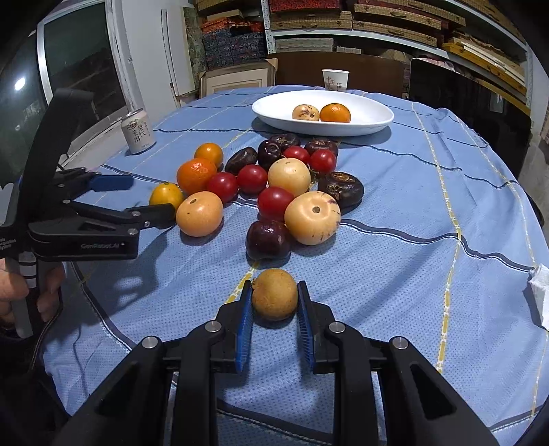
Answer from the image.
Give me the depth of the spot at (121,296). Report lengths in millimeters. Leave out the unit.
Answer:
136
Okay, how far behind the spot at (313,338) does the spot at (123,224) sit? Report lengths in millimeters. Leave out the unit.
Answer:
40
The spot at (121,158) — depth? Report lengths in millimeters. Leave out the unit.
Answer:
358
How far away does the spot at (185,254) sit from the point where this was shot? Report lengths in millimeters. Leave out the unit.
Answer:
164
Any idea how far the spot at (313,338) is from the spot at (289,296)? Report lengths in millimeters. Leave out the unit.
Answer:
37
The spot at (443,328) is how far from the camera? Report lengths in millimeters. Leave out the unit.
Answer:
97
Please tell me the depth of the spot at (289,296) as seen from the camera. Report lengths in millimeters. Leave out the unit.
Answer:
107
What's the as-the-crow-flies distance from the spot at (185,254) to the spot at (123,224)? Report lengths in millimeters. Leave out the unit.
Answer:
62
